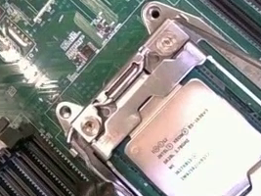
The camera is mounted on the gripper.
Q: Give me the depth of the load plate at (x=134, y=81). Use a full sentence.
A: The camera's distance to the load plate at (x=134, y=81) comes out to 15.7 cm.
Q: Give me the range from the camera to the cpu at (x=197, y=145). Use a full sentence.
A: Seen from the camera, the cpu at (x=197, y=145) lies at a depth of 15.4 cm.
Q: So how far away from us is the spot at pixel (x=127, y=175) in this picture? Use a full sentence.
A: Measured from the camera, the spot at pixel (x=127, y=175) is 16.6 cm away.
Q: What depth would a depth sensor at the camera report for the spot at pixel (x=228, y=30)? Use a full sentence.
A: The spot at pixel (x=228, y=30) sits 15.4 cm from the camera.
